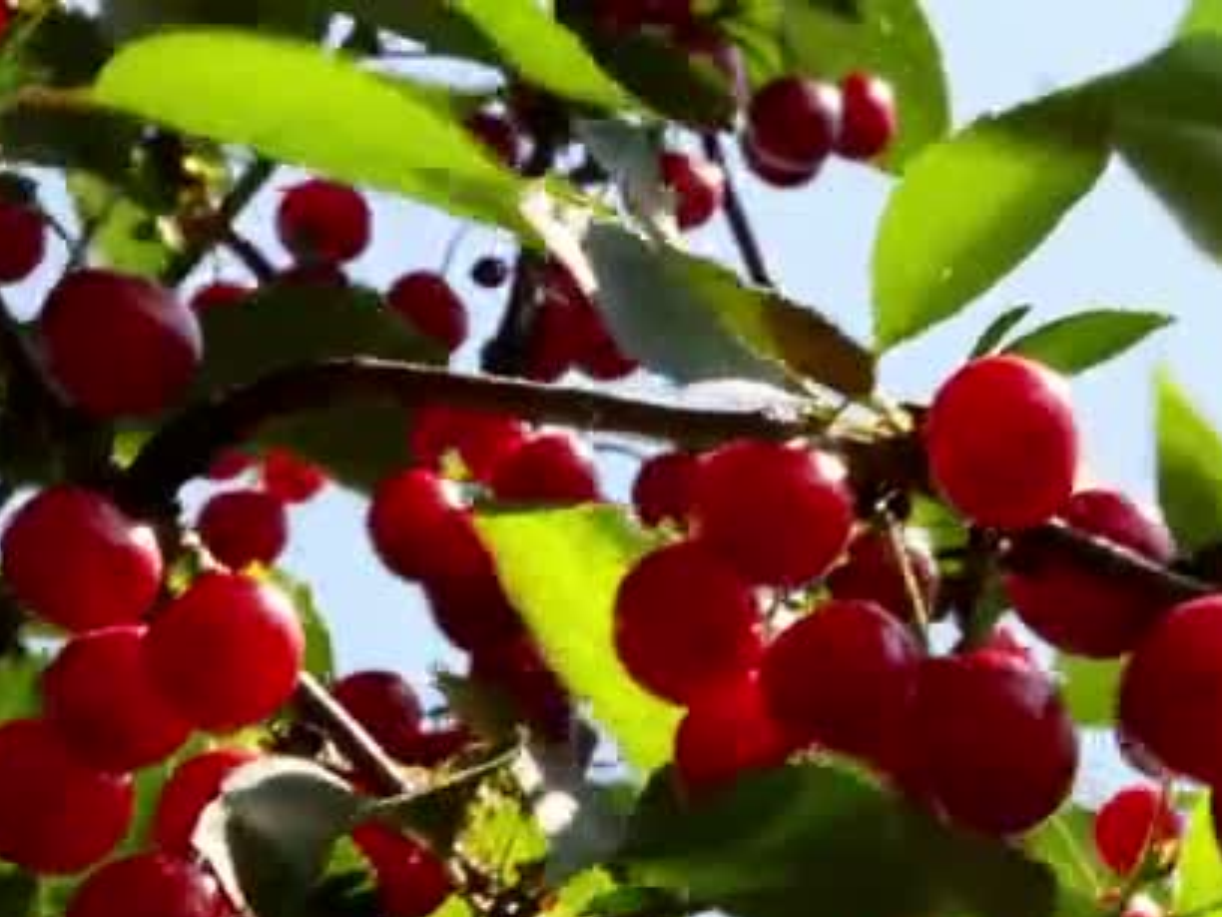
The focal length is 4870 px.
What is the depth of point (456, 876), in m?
0.528
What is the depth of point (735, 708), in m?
0.527
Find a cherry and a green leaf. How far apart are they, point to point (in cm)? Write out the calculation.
Cherry: at (1214, 687), depth ≈ 48.7 cm
Green leaf: at (309, 118), depth ≈ 50.8 cm
Difference across the image ≈ 10.9 cm
Depth difference = 50.8 - 48.7 = 2.1 cm
Distance = √(difference across the image² + depth difference²) = √(10.9² + 2.1²) = 11.1 cm
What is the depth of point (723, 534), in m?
0.512
